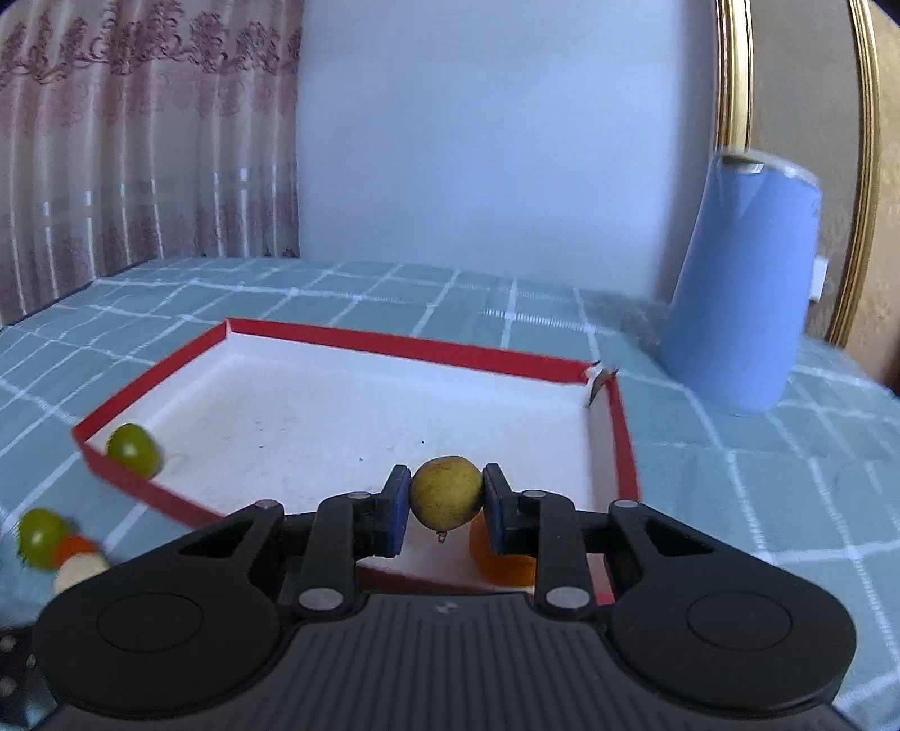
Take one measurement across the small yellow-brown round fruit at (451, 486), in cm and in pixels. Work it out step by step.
Actual size ≈ 2.4 cm
Edges: (418, 520), (474, 465)
Size in the image = √((474 − 418)² + (520 − 465)²) = 78 px
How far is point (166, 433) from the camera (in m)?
0.245
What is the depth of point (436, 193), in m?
1.065
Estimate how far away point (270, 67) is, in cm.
102.2
